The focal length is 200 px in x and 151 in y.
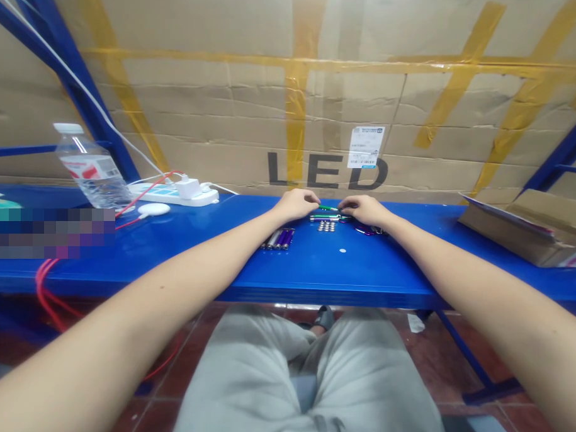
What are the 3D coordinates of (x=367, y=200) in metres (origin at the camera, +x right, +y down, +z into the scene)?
(0.166, -0.044, 0.395)

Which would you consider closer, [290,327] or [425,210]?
[425,210]

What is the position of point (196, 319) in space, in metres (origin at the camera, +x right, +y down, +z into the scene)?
(-0.463, 0.703, 1.084)

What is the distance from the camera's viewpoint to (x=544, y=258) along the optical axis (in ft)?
0.916

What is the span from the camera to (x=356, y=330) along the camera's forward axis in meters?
0.468

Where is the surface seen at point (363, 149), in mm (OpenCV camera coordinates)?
(193, -225, 490)

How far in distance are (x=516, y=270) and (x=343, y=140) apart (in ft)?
1.571

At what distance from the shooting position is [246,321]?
1.604 ft

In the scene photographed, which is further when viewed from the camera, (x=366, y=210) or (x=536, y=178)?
(x=536, y=178)

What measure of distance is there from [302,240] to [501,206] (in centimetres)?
50.5

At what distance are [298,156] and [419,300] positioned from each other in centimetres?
57.2

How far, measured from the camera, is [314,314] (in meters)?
1.014

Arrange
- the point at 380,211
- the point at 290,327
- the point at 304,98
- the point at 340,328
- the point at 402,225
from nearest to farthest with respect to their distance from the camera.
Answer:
the point at 402,225 < the point at 380,211 < the point at 304,98 < the point at 340,328 < the point at 290,327

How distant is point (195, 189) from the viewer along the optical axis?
20.44 inches

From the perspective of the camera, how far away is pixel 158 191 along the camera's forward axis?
22.15 inches

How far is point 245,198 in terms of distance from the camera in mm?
631

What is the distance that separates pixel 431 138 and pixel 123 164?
793 millimetres

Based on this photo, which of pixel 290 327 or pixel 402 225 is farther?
pixel 290 327

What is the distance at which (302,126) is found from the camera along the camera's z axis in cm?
47.1

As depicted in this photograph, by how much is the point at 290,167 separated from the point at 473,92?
17.70 inches

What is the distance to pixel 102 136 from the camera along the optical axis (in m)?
0.524

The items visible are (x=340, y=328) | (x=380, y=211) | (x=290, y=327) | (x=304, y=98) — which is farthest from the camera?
(x=290, y=327)

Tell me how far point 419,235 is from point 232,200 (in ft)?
1.632
